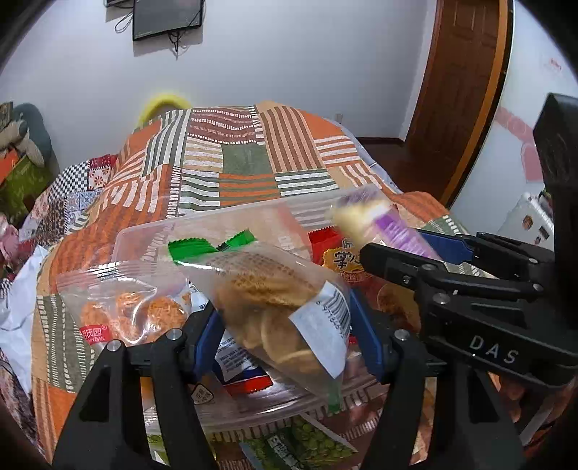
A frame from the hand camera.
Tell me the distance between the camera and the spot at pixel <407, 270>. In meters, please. 0.097 m
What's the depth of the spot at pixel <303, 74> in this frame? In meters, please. 1.236 m
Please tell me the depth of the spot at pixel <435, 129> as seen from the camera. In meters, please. 1.534 m
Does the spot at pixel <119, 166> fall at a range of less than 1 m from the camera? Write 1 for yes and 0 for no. 1
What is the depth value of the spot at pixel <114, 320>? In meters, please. 0.076 m
